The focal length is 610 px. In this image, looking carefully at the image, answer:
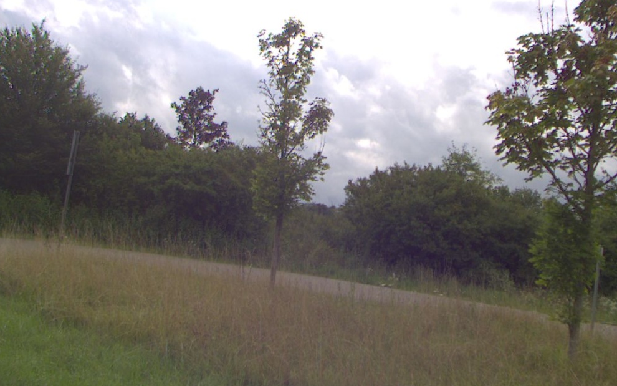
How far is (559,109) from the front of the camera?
882 centimetres

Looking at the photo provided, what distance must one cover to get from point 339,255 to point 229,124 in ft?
39.9

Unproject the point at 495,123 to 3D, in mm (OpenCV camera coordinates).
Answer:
(2540, -901, 8419)

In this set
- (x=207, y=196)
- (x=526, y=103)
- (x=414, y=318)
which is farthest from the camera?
(x=207, y=196)

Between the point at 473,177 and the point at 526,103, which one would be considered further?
the point at 473,177

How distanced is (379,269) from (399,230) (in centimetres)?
258

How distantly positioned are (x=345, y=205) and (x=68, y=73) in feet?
43.1

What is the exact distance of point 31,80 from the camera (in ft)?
78.2

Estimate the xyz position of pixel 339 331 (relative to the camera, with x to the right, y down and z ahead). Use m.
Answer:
(0.41, 1.77, 8.11)

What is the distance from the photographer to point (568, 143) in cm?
852

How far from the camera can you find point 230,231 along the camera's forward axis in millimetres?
26018

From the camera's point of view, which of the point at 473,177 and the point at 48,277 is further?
the point at 473,177

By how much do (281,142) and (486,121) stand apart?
4640 mm

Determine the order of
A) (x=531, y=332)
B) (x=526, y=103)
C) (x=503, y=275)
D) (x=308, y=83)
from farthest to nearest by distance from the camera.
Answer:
(x=503, y=275), (x=308, y=83), (x=531, y=332), (x=526, y=103)

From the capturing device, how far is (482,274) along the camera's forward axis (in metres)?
24.9

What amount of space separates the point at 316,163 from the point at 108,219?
15.7 metres

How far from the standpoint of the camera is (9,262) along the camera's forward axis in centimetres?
965

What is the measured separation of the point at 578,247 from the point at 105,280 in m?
6.75

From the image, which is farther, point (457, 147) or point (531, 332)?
point (457, 147)

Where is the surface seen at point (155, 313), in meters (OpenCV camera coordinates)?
(-1.93, 1.46, 7.73)

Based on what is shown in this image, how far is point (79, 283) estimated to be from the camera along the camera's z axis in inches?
333

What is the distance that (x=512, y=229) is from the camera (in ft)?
89.5

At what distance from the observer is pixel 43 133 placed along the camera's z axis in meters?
24.4
